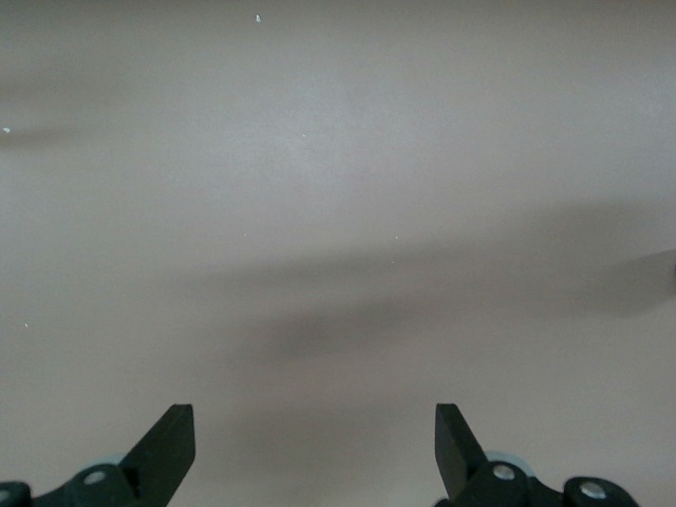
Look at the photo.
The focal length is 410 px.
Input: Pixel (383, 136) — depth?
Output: 509 mm
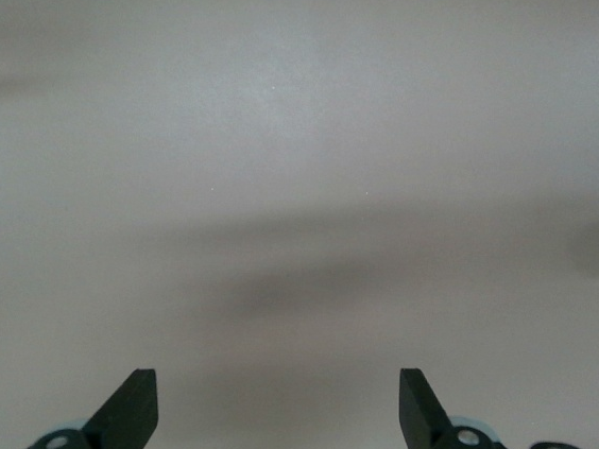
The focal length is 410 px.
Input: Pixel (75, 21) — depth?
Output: 467 mm
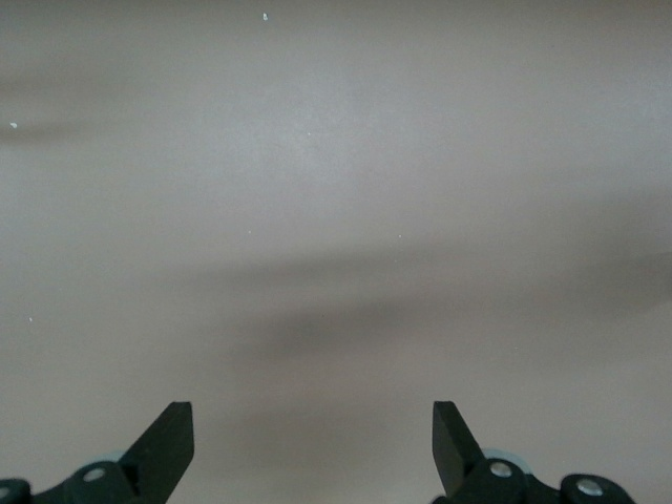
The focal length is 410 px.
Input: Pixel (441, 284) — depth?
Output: 549 mm
